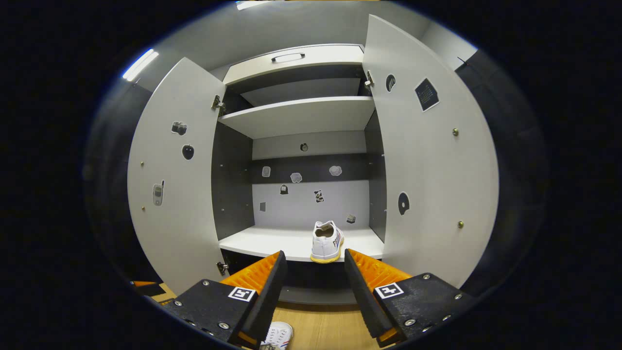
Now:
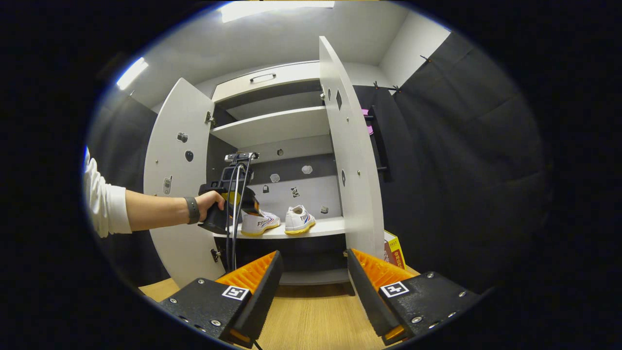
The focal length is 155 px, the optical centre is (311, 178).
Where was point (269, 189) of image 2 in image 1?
[288, 191]
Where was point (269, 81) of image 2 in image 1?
[296, 61]
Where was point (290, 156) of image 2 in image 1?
[316, 153]
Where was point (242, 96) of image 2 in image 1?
[261, 77]
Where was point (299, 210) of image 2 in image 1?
[329, 229]
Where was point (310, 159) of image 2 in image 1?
[339, 159]
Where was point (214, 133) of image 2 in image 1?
[223, 122]
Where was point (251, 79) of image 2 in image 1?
[273, 59]
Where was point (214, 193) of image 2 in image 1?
moved
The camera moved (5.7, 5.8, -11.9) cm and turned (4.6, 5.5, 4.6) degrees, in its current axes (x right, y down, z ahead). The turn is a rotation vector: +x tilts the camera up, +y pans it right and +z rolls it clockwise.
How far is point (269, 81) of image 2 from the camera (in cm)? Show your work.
Match in image 1: (296, 61)
Lens distortion: too large to triangulate
Depth ≈ 51.5 cm
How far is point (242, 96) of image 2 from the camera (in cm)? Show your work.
Match in image 1: (261, 77)
Lens distortion: too large to triangulate
Depth ≈ 53.5 cm
